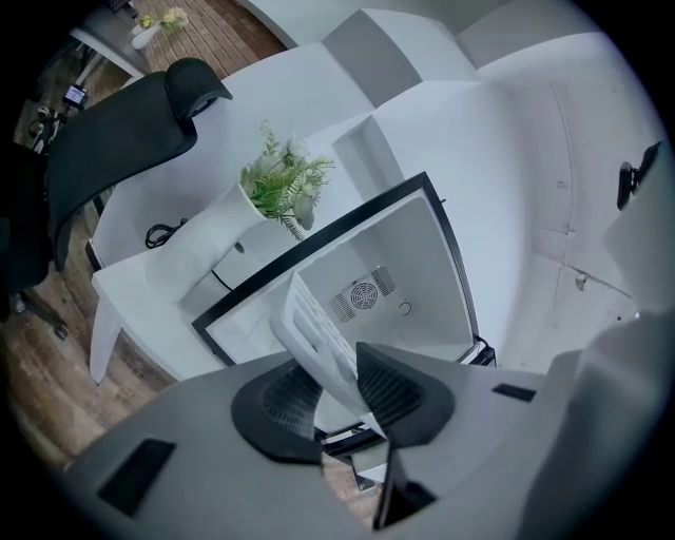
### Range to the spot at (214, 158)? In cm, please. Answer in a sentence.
The spot at (214, 158) sits about 35.3 centimeters away.

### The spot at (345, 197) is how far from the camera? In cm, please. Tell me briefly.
64.6 centimeters.

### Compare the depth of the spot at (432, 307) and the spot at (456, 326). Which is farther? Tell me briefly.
Probably the spot at (432, 307).

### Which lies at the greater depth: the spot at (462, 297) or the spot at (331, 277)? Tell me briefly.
the spot at (331, 277)

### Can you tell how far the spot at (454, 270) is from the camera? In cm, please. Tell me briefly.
23.7 centimeters, roughly.

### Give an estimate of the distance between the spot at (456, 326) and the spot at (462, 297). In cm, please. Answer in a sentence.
The distance is about 10.8 centimeters.

